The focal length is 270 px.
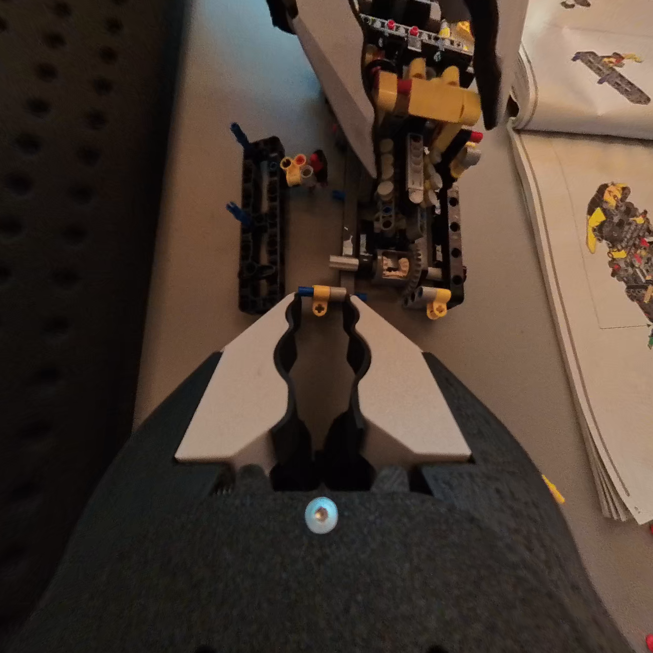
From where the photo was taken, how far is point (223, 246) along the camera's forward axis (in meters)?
0.158

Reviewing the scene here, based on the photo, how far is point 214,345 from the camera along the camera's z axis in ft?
0.480

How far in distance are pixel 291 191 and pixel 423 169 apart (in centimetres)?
7.9

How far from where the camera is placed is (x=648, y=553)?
0.156 metres

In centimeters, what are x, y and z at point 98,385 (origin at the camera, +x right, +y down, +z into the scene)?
(-10.0, 2.6, 12.0)

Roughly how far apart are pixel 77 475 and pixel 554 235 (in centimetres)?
29.8

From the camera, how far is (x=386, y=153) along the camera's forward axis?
139mm

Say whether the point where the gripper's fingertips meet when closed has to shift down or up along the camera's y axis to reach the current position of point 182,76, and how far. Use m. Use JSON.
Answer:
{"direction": "up", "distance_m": 0.147}

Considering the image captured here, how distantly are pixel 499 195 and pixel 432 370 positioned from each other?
0.176 metres

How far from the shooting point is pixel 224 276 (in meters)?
0.155

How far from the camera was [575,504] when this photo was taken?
0.156m

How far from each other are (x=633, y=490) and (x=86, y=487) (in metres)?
0.281

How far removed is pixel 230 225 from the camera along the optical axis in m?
0.162

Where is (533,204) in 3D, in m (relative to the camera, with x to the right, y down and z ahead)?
(0.146, -0.086, 0.192)

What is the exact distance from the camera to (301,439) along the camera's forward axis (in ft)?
0.466

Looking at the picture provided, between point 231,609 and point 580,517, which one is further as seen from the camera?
point 580,517

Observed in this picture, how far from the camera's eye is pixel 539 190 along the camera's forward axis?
195 mm

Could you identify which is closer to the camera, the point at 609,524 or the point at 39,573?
the point at 39,573

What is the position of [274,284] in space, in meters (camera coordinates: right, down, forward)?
(-0.028, -0.023, 0.146)

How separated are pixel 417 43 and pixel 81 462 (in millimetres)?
256

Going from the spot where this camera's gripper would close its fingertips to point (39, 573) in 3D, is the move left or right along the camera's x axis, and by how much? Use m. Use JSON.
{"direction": "left", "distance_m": 0.106}

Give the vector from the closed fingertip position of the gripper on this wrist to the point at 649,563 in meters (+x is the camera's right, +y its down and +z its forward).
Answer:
(0.184, 0.150, 0.003)

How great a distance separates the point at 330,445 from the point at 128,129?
197 millimetres

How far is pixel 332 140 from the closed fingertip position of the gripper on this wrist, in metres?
0.114

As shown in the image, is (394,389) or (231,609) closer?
(231,609)

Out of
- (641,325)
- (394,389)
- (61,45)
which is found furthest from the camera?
(641,325)

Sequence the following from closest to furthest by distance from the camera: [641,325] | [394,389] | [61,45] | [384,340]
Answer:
[394,389], [384,340], [61,45], [641,325]
